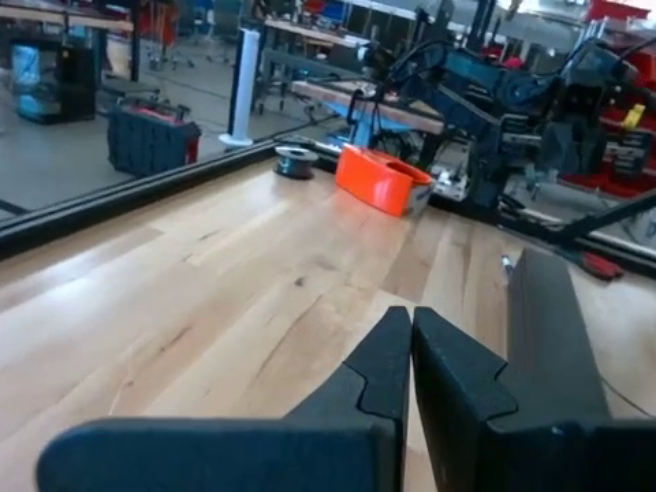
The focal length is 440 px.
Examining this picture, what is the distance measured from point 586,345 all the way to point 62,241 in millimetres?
467

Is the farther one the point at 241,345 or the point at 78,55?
the point at 78,55

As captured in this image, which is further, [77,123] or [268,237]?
[77,123]

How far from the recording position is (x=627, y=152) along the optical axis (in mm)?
517

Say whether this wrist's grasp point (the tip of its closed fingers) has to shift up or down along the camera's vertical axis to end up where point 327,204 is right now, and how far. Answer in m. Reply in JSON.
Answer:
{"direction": "up", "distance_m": 0.080}

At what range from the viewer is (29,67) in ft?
11.93

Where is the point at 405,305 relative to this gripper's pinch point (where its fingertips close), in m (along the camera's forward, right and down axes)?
(0.329, 0.057, 0.039)

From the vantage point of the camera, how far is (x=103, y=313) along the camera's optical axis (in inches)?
13.80

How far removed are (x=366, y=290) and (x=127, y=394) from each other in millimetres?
236

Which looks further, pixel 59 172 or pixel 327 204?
pixel 59 172

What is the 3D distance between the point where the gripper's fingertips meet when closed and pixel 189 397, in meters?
0.23

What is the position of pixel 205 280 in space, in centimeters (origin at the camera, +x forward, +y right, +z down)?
(41.4, -11.0, 3.2)

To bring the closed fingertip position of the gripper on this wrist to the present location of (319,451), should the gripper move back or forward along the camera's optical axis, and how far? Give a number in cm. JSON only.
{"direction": "back", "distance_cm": 7.3}

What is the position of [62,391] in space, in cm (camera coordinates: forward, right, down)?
(28.0, -16.0, 8.8)

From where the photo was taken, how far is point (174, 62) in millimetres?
4922

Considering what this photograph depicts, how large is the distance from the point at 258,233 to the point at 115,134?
314.2 centimetres

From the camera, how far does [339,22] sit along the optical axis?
421.4 cm

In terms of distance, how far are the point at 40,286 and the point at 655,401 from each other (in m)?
0.53

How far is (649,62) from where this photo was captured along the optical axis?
3019 millimetres

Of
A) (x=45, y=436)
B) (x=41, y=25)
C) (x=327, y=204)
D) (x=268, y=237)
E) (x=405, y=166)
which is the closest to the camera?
(x=45, y=436)

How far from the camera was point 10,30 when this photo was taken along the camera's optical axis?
3667 mm

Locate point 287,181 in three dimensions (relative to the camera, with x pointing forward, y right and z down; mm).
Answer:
(701, -61, -101)

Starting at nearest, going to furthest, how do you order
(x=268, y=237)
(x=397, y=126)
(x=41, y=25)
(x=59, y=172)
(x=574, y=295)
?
(x=574, y=295) < (x=268, y=237) < (x=397, y=126) < (x=59, y=172) < (x=41, y=25)

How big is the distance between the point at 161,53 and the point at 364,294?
5171 mm

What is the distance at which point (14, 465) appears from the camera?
0.774 ft

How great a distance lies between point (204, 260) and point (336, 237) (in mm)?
169

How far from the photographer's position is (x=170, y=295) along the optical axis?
38.4 centimetres
